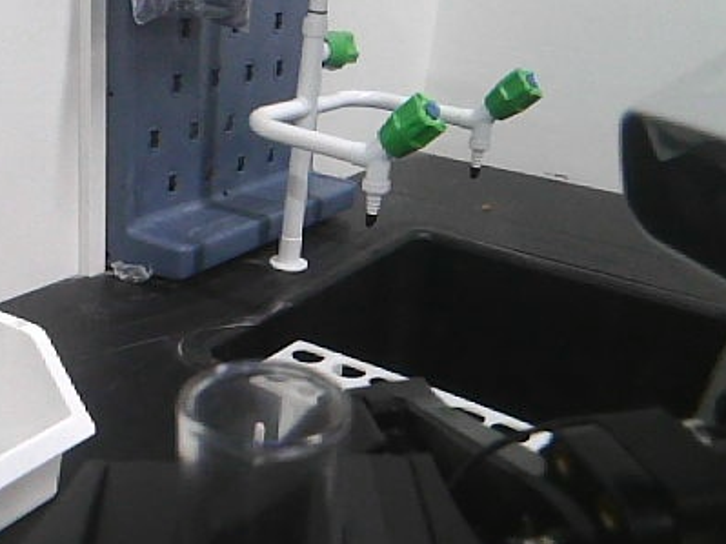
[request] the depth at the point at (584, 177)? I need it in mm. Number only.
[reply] 1561
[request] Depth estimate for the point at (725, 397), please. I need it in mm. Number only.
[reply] 260
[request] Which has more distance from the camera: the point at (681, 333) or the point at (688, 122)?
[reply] point at (681, 333)
